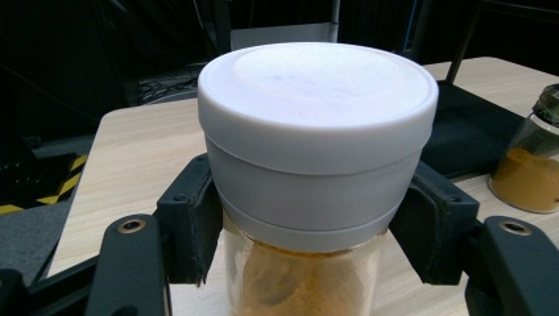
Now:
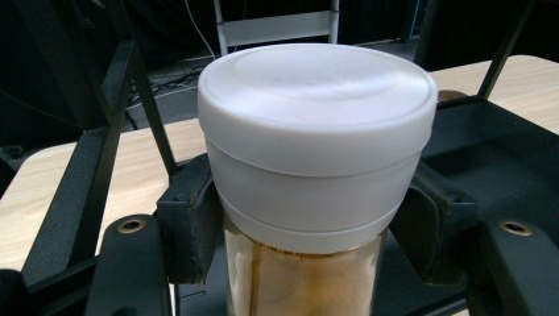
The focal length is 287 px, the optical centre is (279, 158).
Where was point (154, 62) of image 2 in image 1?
[164, 65]
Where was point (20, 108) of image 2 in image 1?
[42, 101]
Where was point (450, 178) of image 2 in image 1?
hidden
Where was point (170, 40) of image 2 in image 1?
[180, 45]
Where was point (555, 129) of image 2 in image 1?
[501, 105]
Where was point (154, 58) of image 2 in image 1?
[164, 61]
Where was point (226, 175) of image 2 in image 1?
on the gripper
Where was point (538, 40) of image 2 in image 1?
[513, 52]
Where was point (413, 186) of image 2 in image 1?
on the gripper
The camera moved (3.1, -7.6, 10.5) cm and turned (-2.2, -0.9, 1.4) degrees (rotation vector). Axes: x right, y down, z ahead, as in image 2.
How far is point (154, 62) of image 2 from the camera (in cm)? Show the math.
Same point in image 1: (164, 65)
Lens distortion: small
Without the rotation = (164, 65) rotated by (2.2, 0.9, -1.4) degrees = (165, 56)
Disparity in x = 165 - 154 = 11 px
Pixels from centre = 165 - 279 = -114 px
Depth = (focal length · move right - pixels from centre · move ahead) / disparity = (287 · 3.1 - (-114) · 10.5) / 11 = (889.7 - (-1197)) / 11 = 2086.7 / 11 = 189.7 cm
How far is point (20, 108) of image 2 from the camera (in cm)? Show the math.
Same point in image 1: (42, 101)
Lens distortion: small
Without the rotation = (42, 101) rotated by (2.2, 0.9, -1.4) degrees = (46, 96)
Disparity in x = 46 - 20 = 26 px
Pixels from centre = 46 - 279 = -233 px
Depth = (focal length · move right - pixels from centre · move ahead) / disparity = (287 · 3.1 - (-233) · 10.5) / 26 = (889.7 - (-2446.5)) / 26 = 3336.2 / 26 = 128.3 cm
